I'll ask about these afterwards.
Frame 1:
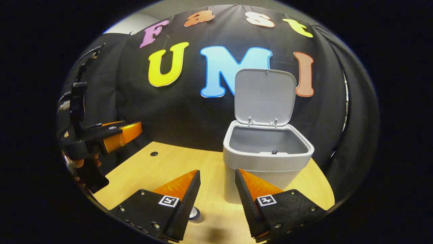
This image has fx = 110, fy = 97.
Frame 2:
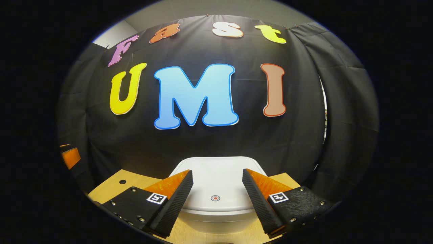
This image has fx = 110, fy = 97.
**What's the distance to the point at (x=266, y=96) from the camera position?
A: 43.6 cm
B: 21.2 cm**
A

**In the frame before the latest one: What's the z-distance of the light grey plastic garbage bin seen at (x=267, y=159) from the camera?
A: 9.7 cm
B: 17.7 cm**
B

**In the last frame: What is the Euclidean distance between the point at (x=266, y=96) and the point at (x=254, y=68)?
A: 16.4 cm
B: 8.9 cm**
A

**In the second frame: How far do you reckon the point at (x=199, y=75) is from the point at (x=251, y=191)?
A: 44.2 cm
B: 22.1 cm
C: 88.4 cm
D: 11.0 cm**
A

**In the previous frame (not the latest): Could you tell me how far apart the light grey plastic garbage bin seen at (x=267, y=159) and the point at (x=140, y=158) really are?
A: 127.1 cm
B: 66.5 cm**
B

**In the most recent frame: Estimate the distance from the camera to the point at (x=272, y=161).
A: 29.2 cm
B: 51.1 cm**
B

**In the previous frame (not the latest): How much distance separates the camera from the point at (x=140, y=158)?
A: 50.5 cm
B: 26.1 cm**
A

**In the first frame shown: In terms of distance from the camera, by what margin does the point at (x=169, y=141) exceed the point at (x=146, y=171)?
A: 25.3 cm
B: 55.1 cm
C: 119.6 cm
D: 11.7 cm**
A

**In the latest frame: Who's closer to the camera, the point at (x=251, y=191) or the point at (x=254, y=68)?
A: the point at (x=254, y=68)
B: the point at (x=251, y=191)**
B

